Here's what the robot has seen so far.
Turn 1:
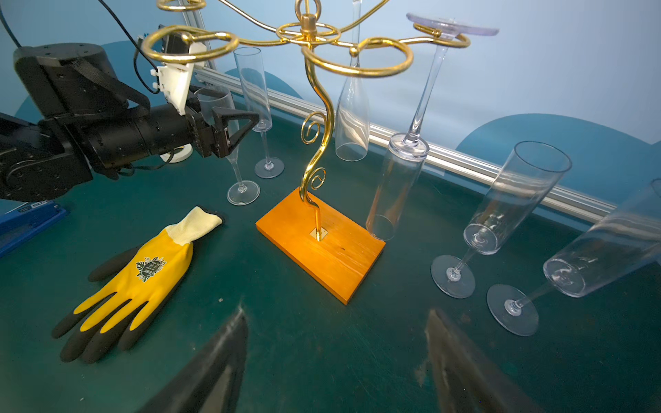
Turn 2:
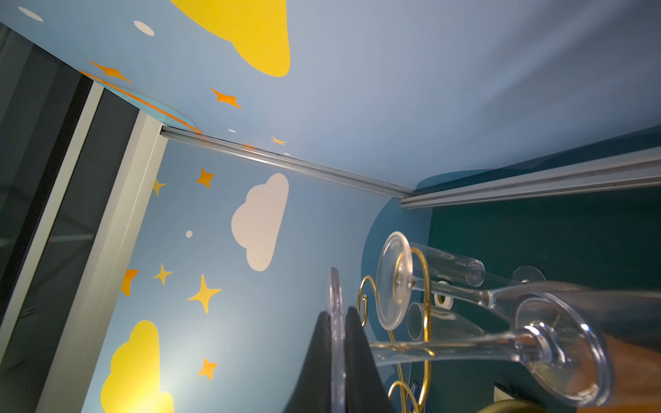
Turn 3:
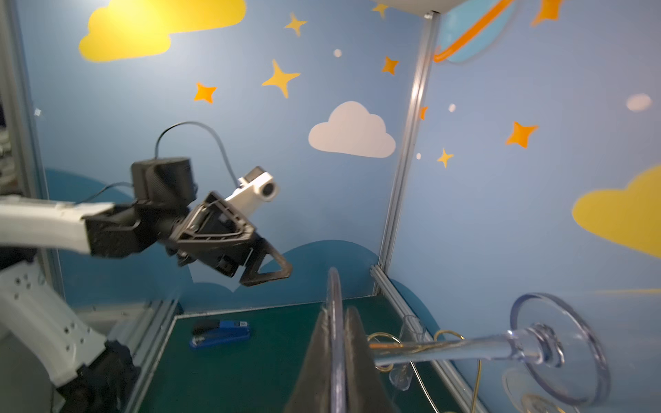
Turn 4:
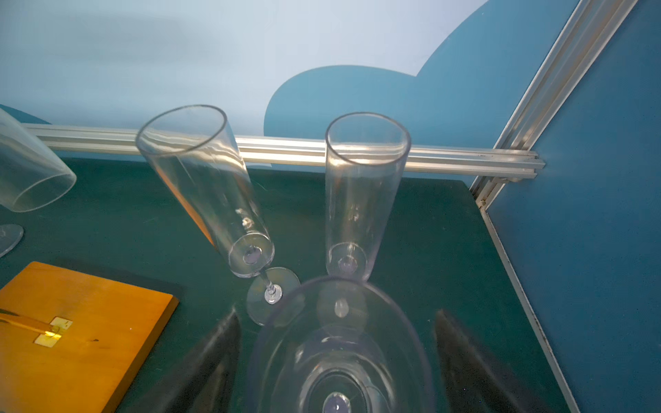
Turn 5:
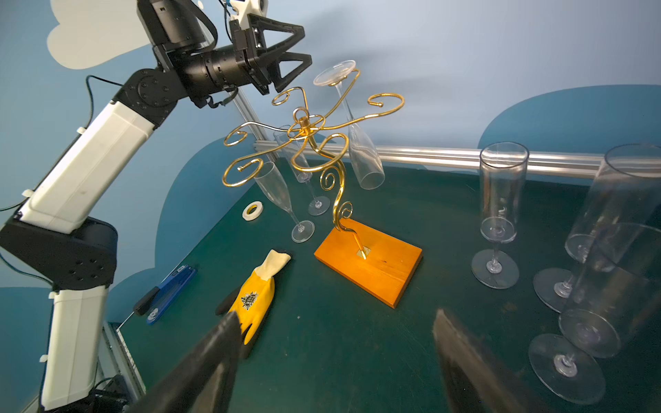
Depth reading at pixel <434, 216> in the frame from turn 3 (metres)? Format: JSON {"estimate_m": 0.697}
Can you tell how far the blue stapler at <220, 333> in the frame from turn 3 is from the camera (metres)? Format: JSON {"estimate_m": 0.653}
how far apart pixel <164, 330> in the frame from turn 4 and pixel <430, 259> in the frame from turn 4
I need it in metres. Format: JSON {"estimate_m": 0.362}
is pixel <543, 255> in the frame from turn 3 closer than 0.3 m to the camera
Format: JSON {"estimate": false}
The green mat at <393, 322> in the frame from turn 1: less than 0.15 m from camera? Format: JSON {"estimate": false}
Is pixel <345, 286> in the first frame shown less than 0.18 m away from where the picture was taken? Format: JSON {"estimate": false}
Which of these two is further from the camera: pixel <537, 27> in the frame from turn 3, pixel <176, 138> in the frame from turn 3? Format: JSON {"estimate": "pixel <176, 138> in the frame from turn 3"}
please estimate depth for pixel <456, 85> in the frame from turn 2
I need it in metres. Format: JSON {"estimate_m": 0.283}
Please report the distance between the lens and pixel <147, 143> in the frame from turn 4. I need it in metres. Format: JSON {"estimate_m": 0.124}
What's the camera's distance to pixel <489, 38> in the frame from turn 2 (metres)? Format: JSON {"estimate_m": 0.212}
